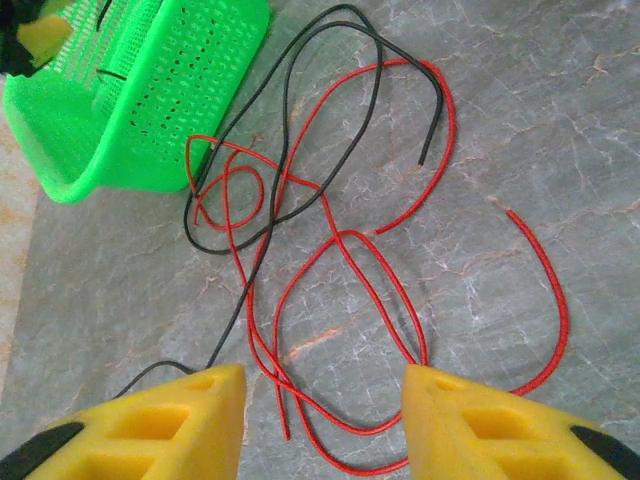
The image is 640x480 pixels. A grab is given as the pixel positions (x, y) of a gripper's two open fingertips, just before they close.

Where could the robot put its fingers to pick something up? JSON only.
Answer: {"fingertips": [[365, 67], [405, 21]]}

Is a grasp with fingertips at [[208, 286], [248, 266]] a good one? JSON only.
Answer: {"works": false, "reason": "off_balance"}

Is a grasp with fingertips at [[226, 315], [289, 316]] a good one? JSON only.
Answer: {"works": true}

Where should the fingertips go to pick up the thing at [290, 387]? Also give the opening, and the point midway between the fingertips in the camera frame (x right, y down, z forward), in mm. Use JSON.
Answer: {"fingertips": [[234, 335], [281, 322]], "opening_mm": 45, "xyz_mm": [-46, 63, 266]}

